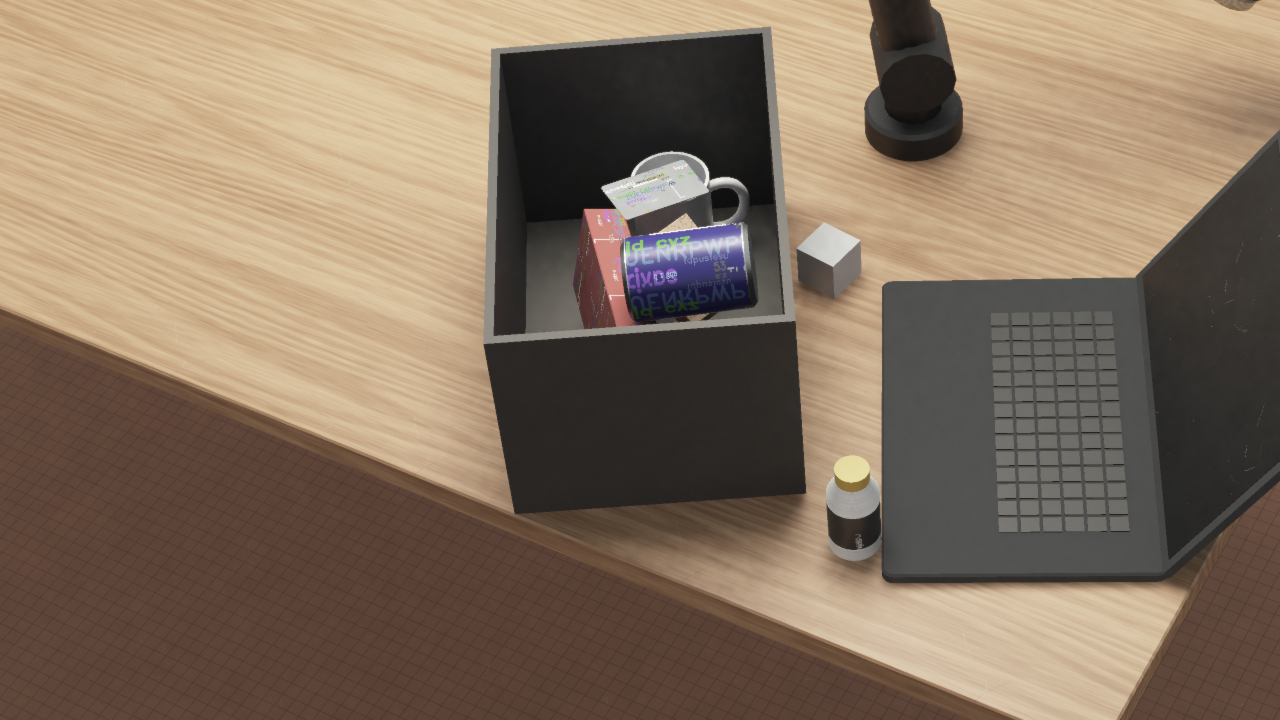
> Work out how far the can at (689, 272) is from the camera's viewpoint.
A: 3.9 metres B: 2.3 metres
B
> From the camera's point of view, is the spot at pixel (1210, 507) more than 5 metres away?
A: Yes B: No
B
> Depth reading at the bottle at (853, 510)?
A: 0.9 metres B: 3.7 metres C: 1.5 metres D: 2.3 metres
D
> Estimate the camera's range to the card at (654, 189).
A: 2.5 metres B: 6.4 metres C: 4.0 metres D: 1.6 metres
A
